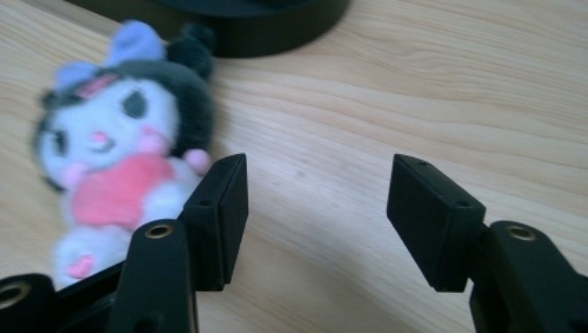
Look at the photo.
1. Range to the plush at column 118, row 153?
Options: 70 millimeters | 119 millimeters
119 millimeters
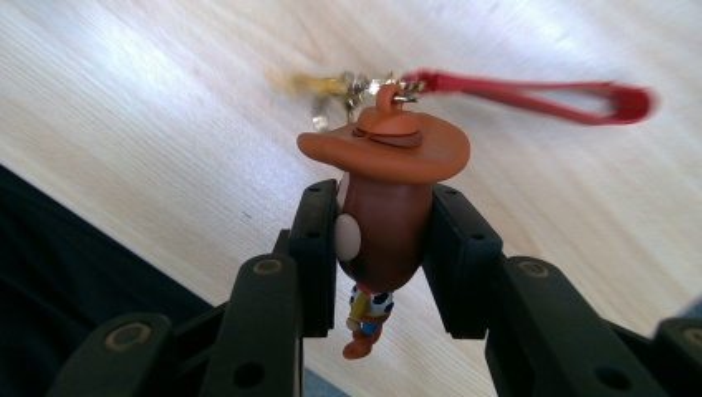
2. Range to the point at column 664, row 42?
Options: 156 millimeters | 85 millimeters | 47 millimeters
156 millimeters
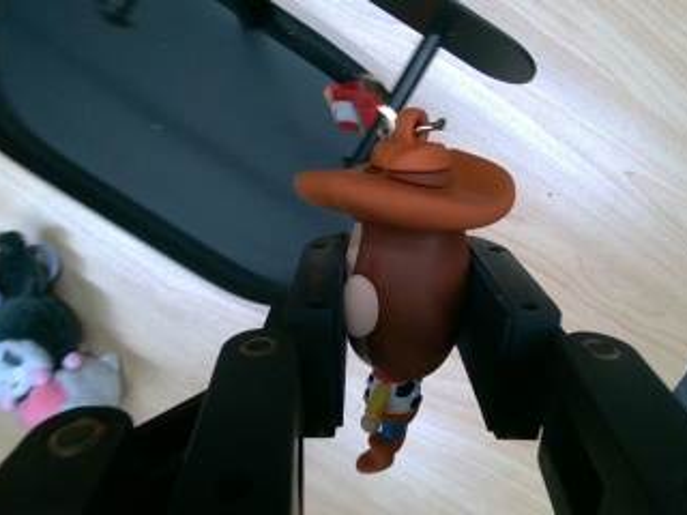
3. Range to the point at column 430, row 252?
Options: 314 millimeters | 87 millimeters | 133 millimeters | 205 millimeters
87 millimeters
